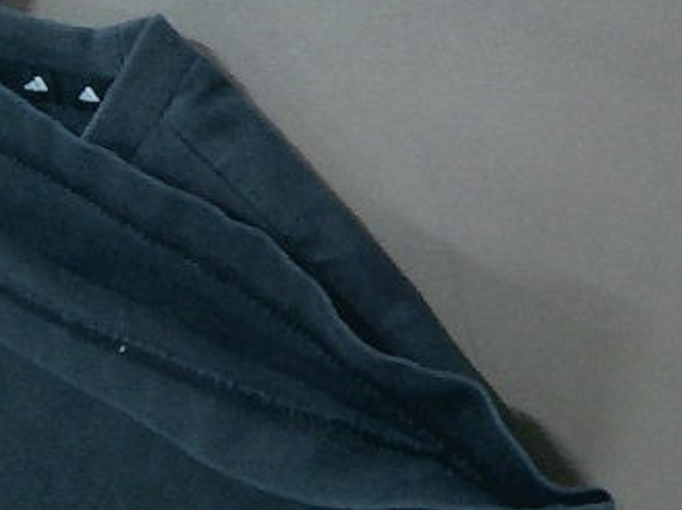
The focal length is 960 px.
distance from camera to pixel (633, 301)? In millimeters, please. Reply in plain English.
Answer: The estimated depth of pixel (633, 301) from the camera is 217mm.
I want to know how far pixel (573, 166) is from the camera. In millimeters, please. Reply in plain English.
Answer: The range from the camera to pixel (573, 166) is 221mm.
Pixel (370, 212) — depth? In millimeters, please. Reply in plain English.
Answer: The distance between the lens and pixel (370, 212) is 243mm.
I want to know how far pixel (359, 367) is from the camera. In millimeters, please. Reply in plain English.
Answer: The distance between the lens and pixel (359, 367) is 235mm.
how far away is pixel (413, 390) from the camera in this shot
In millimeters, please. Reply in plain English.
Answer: Pixel (413, 390) has a depth from the camera of 229mm.
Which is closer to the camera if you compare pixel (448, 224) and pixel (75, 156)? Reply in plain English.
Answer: Of pixel (75, 156) and pixel (448, 224), the one nearer the lens is pixel (448, 224).
